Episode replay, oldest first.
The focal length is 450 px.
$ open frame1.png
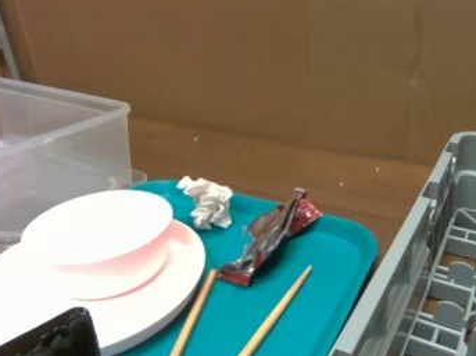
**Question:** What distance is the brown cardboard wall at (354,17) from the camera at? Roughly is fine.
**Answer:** Looks like 57 centimetres.

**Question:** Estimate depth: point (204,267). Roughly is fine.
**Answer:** Roughly 39 centimetres from the viewpoint.

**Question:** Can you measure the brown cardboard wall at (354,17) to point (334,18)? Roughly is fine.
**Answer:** About 3 centimetres apart.

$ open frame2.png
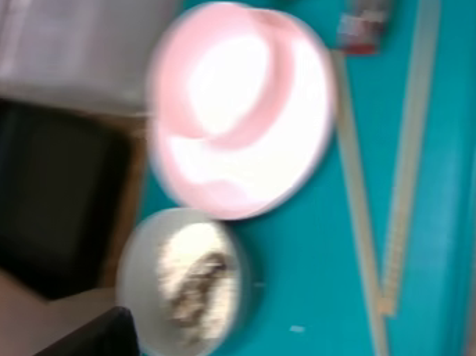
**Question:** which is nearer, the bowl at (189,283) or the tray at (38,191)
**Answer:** Closer: the bowl

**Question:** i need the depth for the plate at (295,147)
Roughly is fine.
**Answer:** 36 centimetres.

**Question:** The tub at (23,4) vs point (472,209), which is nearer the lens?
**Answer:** Looks like point (472,209).

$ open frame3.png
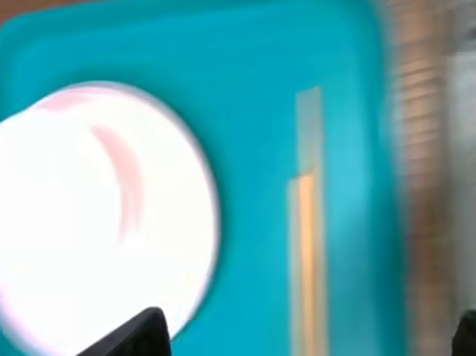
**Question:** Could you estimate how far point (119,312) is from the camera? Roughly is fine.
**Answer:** 33 centimetres, roughly.

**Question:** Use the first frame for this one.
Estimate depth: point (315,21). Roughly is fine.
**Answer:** I'd say 60 centimetres.

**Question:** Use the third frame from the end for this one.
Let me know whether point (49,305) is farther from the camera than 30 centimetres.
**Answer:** yes

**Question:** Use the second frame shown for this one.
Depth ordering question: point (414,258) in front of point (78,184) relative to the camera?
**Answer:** yes

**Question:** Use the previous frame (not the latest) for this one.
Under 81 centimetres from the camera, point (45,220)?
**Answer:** yes

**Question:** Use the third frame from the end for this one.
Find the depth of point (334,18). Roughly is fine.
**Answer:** It's 58 centimetres away.

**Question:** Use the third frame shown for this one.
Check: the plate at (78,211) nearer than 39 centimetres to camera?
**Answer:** yes

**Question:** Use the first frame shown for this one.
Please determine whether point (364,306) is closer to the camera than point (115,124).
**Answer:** yes

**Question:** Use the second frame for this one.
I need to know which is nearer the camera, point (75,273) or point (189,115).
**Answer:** point (189,115)

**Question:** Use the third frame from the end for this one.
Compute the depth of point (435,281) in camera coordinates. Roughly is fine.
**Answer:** Point (435,281) sits about 35 centimetres away.

